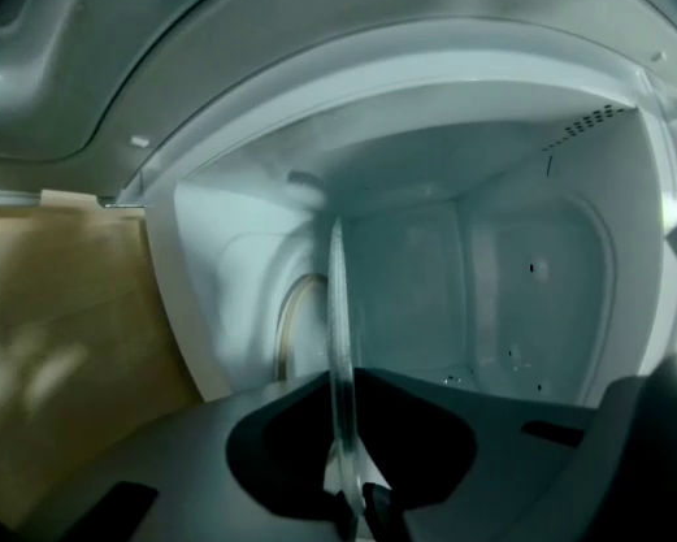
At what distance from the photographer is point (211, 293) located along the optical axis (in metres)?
0.073

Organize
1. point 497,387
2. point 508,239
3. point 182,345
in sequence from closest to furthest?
point 182,345, point 508,239, point 497,387

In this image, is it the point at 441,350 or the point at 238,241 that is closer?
the point at 238,241

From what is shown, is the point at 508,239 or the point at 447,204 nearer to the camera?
the point at 508,239

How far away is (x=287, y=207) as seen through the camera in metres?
0.135

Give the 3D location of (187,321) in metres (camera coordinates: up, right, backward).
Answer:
(-0.020, -0.060, -0.066)

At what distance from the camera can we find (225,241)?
0.323 feet

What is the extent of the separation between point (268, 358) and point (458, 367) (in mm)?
305

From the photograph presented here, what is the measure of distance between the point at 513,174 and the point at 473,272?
153 mm

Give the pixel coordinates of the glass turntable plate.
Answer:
[339,330]

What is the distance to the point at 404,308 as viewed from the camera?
0.904 feet

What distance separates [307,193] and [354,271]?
0.551 ft

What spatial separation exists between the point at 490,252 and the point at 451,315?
112 millimetres

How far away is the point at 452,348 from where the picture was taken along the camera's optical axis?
269 mm

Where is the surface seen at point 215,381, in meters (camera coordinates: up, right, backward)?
(-0.060, -0.068, -0.089)

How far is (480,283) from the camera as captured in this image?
225mm

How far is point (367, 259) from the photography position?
27.7 cm

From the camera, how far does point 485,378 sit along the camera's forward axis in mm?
213
